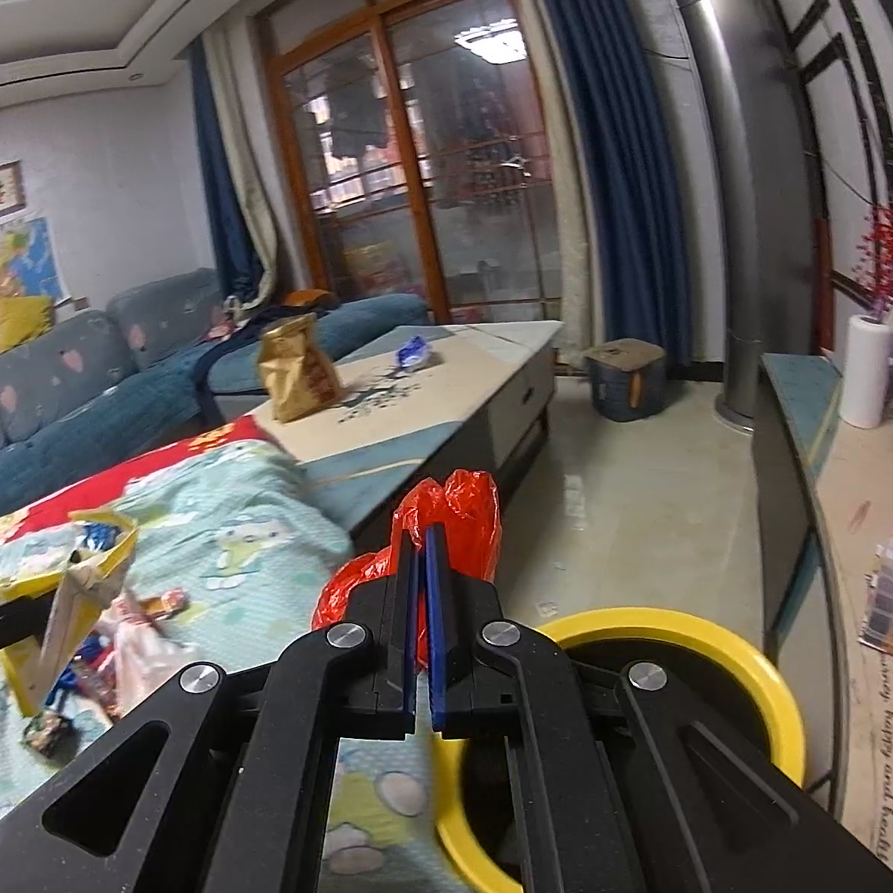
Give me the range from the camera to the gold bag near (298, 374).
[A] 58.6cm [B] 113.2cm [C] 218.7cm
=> B
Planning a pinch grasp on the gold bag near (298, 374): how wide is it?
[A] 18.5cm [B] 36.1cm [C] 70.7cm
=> A
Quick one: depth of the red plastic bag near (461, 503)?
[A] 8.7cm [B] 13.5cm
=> B
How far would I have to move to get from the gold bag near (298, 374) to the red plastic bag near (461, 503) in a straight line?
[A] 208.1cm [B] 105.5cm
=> B
